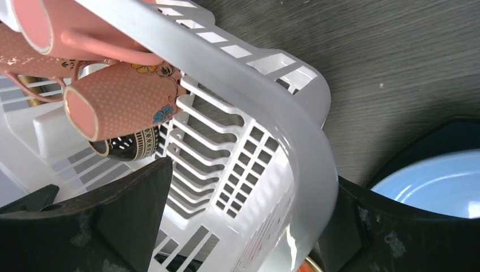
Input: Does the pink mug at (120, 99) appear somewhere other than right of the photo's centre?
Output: Yes
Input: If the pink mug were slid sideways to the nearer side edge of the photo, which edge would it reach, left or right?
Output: Left
